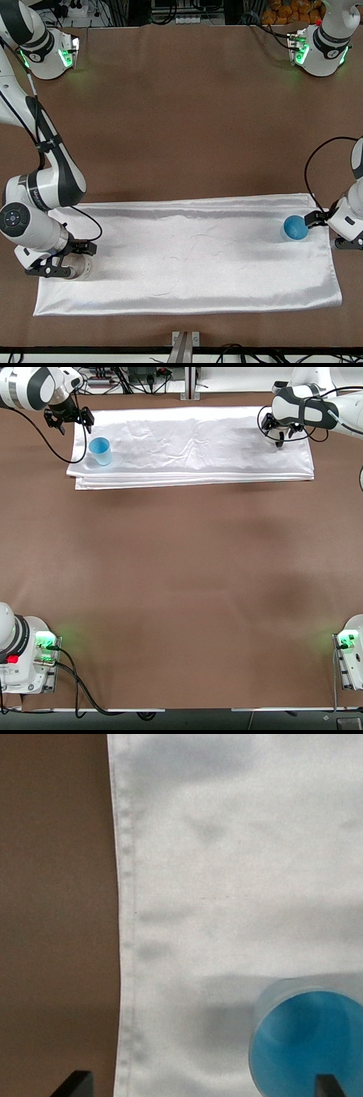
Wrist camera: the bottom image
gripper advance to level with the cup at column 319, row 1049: 11.1 centimetres
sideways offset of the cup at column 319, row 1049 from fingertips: right: 7.7 centimetres
